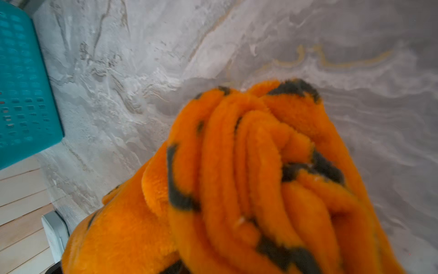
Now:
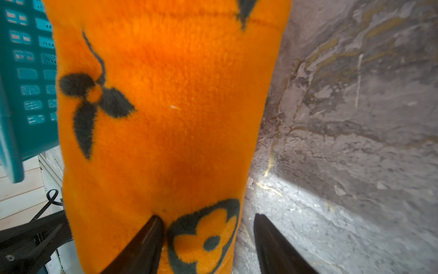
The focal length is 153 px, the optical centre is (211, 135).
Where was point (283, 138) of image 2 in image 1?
out of view
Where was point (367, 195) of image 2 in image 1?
out of view
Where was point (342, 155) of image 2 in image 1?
out of view
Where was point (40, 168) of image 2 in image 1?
out of view
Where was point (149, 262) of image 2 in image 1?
on the gripper
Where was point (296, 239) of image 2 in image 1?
out of view
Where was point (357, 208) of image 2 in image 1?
out of view
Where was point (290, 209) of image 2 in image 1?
out of view
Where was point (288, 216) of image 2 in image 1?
out of view
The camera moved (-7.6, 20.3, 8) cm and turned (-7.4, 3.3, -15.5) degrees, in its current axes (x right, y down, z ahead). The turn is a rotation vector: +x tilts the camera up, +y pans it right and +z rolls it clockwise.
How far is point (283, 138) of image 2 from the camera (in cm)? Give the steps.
Match in image 1: out of view, so can't triangulate
Depth by eye ≈ 11.0 cm
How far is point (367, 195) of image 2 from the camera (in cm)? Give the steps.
Match in image 1: out of view, so can't triangulate
Depth by eye ≈ 9.2 cm
